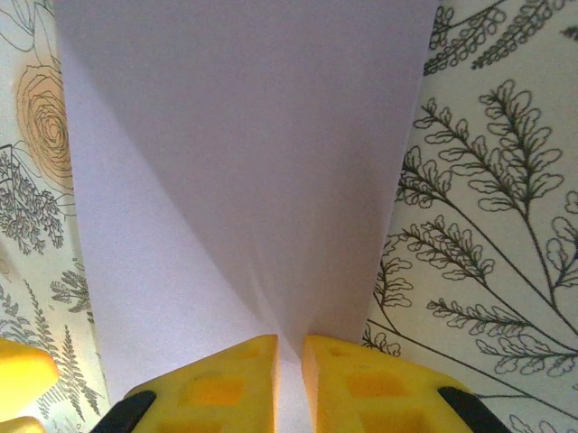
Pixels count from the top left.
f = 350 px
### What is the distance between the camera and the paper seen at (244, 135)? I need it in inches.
I'd estimate 3.1 in.

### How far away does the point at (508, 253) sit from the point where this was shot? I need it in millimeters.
About 63 mm from the camera.

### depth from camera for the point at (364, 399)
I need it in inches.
Roughly 2.4 in from the viewpoint.

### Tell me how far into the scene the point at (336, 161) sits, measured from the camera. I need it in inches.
Roughly 2.8 in.

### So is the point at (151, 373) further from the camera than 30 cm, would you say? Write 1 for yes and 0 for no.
0

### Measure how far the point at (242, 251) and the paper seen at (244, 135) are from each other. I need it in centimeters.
roughly 2.9 cm

